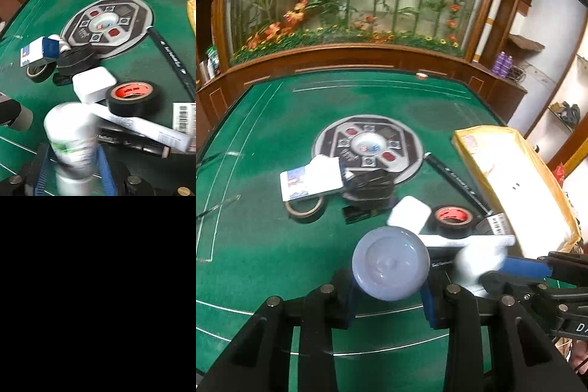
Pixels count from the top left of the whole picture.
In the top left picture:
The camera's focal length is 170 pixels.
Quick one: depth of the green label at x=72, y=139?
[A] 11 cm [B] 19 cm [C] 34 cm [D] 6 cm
[A]
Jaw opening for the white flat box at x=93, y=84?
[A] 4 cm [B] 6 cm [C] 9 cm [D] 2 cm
[B]
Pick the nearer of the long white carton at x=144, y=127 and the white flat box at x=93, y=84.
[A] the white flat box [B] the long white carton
[B]
